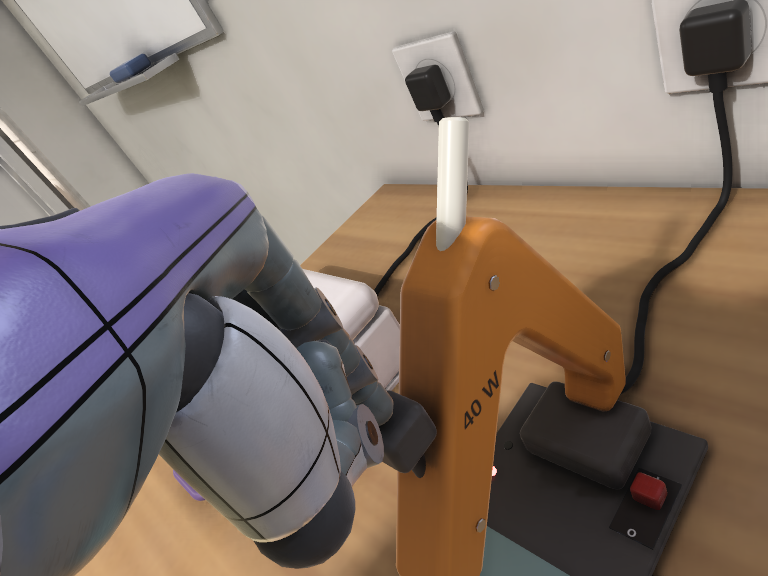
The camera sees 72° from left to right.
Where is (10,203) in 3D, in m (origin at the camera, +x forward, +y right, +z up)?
(1.372, -0.977, 0.221)

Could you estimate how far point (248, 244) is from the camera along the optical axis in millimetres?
117

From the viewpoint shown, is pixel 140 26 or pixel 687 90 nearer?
pixel 687 90

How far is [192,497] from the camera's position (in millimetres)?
410

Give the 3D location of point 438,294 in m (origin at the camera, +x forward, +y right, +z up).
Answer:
(0.189, 0.020, -0.002)

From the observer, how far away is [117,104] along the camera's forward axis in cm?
119.7

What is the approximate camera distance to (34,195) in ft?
4.524

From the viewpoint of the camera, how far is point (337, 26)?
585 millimetres

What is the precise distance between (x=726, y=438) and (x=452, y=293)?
205 millimetres

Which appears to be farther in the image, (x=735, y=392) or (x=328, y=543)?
(x=735, y=392)

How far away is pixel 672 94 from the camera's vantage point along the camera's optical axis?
40.8 cm

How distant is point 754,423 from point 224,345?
12.10 inches

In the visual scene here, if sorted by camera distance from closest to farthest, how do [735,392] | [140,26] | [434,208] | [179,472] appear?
[179,472], [735,392], [434,208], [140,26]

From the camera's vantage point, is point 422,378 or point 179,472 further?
point 422,378

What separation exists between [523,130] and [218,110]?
59.1 cm

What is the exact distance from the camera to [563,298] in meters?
0.234

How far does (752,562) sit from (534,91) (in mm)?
393

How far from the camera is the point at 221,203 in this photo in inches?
4.52

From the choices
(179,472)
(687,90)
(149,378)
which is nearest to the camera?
(149,378)

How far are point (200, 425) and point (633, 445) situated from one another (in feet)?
0.851

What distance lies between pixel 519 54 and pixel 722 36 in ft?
0.565

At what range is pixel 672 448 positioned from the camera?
285 millimetres

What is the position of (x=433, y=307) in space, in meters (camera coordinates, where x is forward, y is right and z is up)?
(0.191, 0.018, -0.007)
